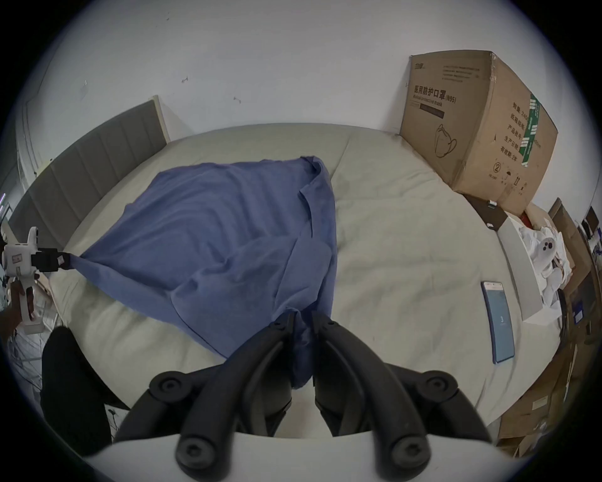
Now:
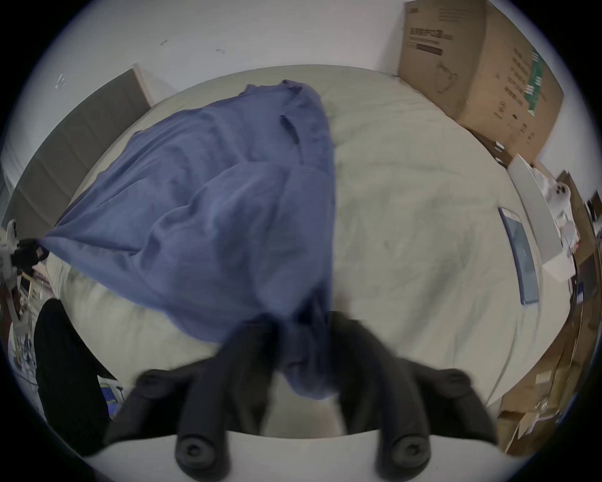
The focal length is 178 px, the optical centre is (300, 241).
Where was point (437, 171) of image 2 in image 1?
[424, 252]
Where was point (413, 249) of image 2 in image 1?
[394, 322]
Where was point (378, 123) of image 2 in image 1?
[380, 207]
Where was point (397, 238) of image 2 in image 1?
[383, 314]
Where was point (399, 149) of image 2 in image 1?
[394, 235]
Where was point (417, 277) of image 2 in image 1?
[396, 342]
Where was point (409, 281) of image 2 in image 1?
[389, 345]
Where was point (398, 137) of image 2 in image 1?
[395, 221]
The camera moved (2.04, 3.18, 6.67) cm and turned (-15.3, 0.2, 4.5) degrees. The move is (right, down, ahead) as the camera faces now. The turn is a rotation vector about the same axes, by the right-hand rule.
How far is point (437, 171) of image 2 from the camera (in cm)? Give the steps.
Match in image 1: (424, 252)
Lens distortion: too large to triangulate
Estimated depth ≈ 19.1 cm
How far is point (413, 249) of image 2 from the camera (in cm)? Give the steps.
Match in image 1: (394, 322)
Lens distortion: too large to triangulate
Estimated depth ≈ 14.2 cm
